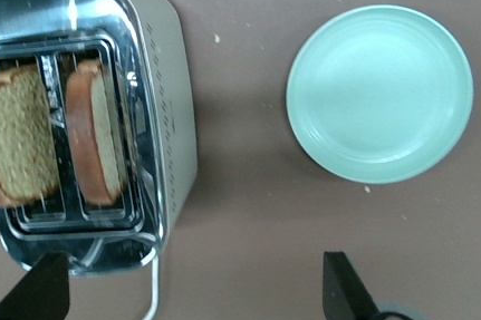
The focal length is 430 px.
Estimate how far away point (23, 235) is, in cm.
36.6
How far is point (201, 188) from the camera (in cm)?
54.1
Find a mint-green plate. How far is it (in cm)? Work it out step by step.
Pixel: (381, 91)
Edge pixels: (314, 159), (445, 29)
Span in pixels = √((445 - 314)² + (159 - 29)²) = 185 px
Physical span ≈ 20.1 cm
Distance from the camera = focal length · physical span / span in pixels = 430 · 20.1 / 185 = 46.7 cm
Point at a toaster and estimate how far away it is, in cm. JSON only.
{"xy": [48, 20], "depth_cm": 32.9}
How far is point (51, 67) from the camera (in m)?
0.337
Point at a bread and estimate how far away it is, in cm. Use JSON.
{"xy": [9, 143], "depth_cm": 32.8}
